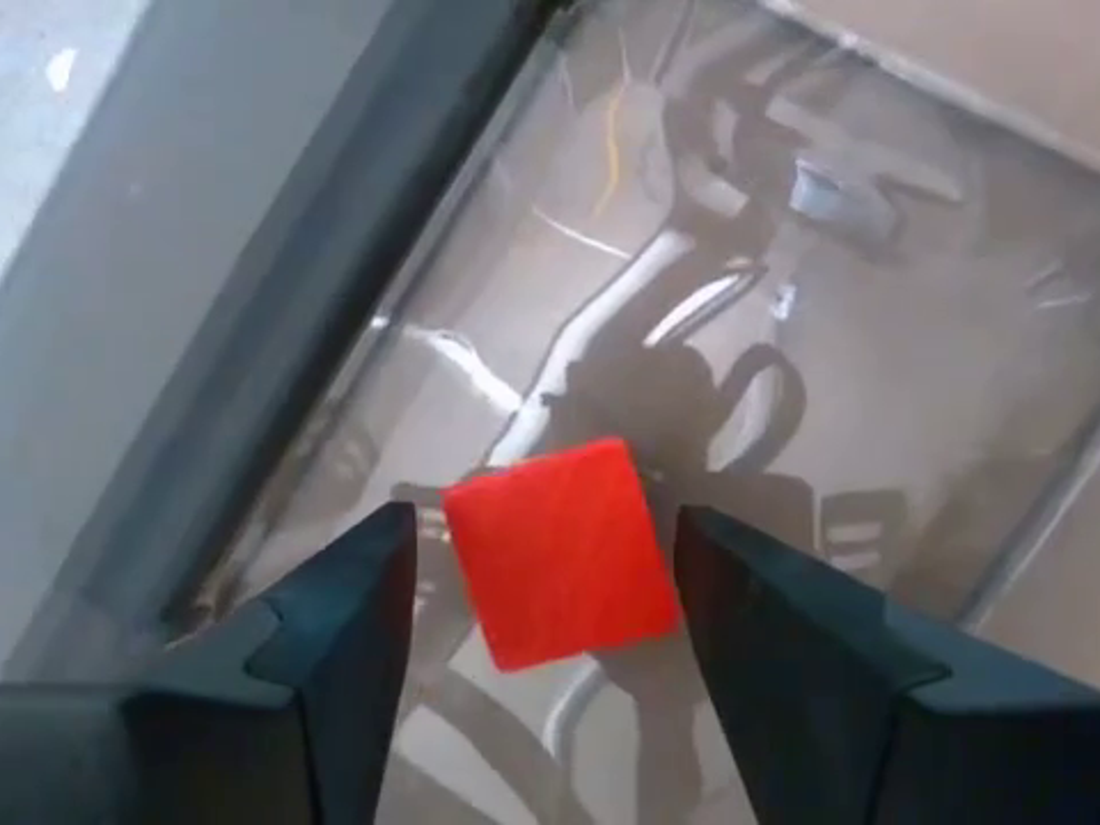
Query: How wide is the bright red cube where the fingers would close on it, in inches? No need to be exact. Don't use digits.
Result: One inch
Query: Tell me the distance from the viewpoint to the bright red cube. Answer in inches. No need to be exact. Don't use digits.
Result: Four inches
